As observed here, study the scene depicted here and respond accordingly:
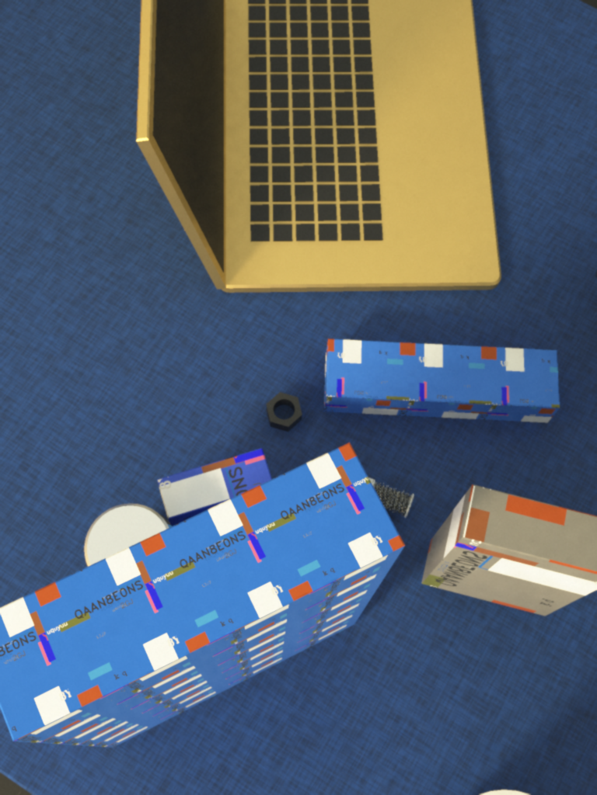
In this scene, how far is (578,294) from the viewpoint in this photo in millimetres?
834

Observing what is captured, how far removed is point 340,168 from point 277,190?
59mm

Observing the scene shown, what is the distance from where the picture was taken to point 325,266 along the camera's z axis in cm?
82.3

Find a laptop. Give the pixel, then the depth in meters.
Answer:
(322, 141), 0.863 meters

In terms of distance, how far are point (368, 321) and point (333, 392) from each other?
0.299 feet

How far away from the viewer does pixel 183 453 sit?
77.7 cm

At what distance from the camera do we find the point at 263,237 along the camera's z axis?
32.66 inches

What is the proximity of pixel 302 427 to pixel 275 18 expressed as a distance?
15.38 inches

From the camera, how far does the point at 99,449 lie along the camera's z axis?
0.78 meters

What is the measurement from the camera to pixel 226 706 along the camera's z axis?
2.340ft

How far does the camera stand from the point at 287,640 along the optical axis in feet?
1.97

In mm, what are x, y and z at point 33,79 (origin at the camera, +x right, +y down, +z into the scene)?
(-239, -286, 892)

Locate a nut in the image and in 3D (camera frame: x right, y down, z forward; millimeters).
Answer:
(284, 401), at (-11, 3, 786)

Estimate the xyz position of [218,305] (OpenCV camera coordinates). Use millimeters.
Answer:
(-67, -76, 821)

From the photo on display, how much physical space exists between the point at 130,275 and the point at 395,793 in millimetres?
452

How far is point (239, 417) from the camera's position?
31.04 inches

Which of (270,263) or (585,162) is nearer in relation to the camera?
(270,263)

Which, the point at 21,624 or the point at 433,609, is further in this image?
the point at 433,609
